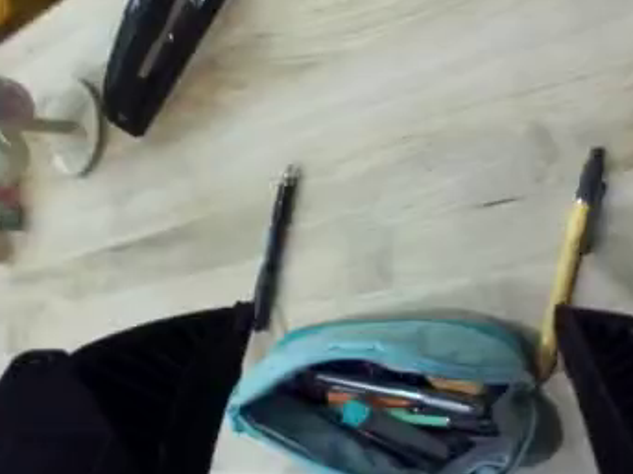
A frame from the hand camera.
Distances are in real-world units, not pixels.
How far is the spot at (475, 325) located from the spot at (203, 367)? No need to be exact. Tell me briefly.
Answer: Straight line: 31 centimetres.
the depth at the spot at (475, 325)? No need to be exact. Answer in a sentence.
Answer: That's 43 centimetres.
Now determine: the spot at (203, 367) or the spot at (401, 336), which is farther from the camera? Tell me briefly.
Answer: Looks like the spot at (401, 336).
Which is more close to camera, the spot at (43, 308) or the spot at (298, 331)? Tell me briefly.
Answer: Should be the spot at (298, 331).
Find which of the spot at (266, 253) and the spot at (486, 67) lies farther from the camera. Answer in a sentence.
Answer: My answer is the spot at (266, 253).
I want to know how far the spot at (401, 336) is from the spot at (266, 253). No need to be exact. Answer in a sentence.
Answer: I get 18 centimetres.
